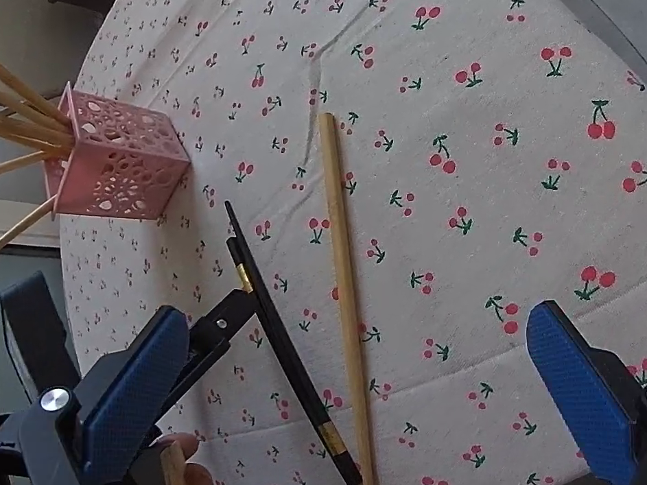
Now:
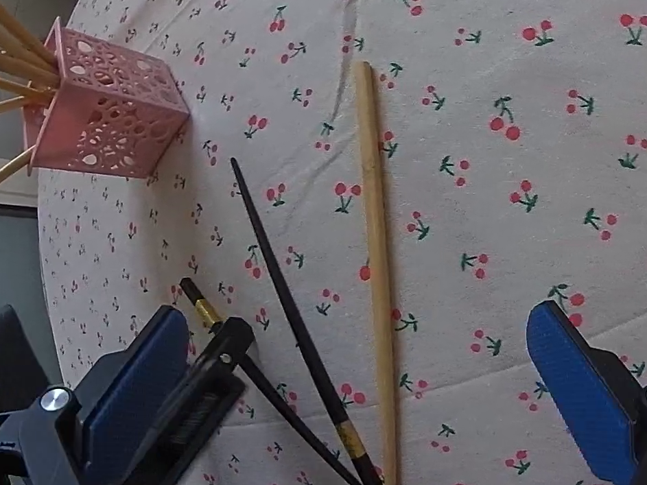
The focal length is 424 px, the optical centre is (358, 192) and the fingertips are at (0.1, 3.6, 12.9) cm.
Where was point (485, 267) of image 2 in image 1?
[431, 284]
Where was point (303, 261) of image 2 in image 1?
[287, 286]
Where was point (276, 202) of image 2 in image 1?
[264, 236]
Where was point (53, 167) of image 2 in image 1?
[73, 212]
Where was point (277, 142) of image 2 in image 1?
[262, 185]
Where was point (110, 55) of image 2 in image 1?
[117, 113]
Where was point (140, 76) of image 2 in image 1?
[145, 130]
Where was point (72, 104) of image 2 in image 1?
[86, 158]
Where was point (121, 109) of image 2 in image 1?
[129, 161]
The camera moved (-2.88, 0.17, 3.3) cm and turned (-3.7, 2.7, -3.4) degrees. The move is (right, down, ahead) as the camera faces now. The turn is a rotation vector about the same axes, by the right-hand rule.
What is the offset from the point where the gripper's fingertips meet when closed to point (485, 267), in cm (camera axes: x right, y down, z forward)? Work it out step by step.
Match in image 1: (431, 284)
Lens distortion: small
Without the rotation = (431, 284) rotated by (3.7, -2.7, 3.4) degrees = (405, 259)
Shift in x = 405 − 485 = -80 px
Pixels from centre = 405 − 358 = 47 px
Depth = (focal length × move right − pixels from centre × move ahead) / shift = (424 × (-2.88) − 47 × 3.3) / (-80) = (-1221.12 − 155.1) / (-80) = -1376.22 / (-80) = 17.2 cm
Right of the camera ≈ 5.4 cm
Down from the camera ≈ 3.2 cm
Offset = (right, down, depth) − fingertips = (5.4, 3.2, 17.2) − (0.1, 3.6, 12.9) = (5.3, -0.4, 4.3) cm
If I closed now, would that point be between the fingertips? no
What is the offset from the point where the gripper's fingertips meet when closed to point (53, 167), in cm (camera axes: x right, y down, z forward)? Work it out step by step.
Match in image 1: (73, 212)
Lens distortion: too large to triangulate
Depth by eye ≈ 22.4 cm
Right of the camera ≈ -19.9 cm
Down from the camera ≈ -1.7 cm
Offset = (right, down, depth) − fingertips = (-19.9, -1.7, 22.4) − (0.1, 3.6, 12.9) = (-20.0, -5.3, 9.5) cm
If I closed now, would that point be between the fingertips? no
